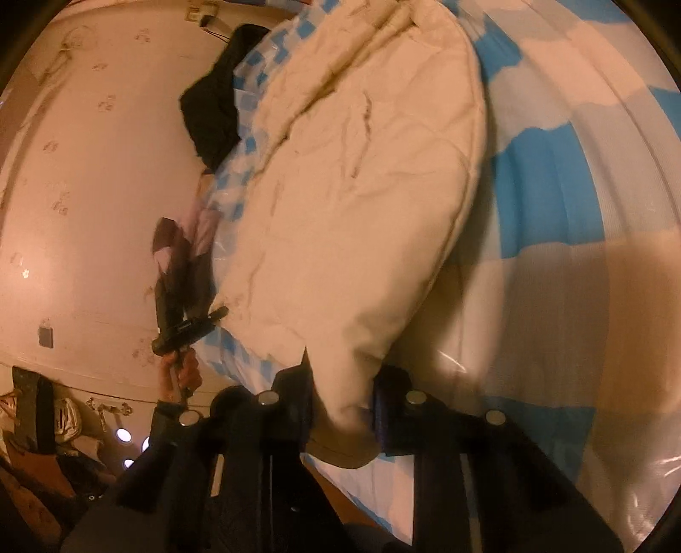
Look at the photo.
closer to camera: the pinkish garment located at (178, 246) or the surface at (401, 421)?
The surface at (401, 421)
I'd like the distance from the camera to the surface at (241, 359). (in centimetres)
45.5 cm
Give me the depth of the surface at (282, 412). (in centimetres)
8.1 cm
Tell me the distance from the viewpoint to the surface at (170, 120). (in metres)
0.751 m
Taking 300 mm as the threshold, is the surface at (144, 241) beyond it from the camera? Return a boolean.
True
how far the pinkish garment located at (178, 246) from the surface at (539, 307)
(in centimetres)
68.9 cm
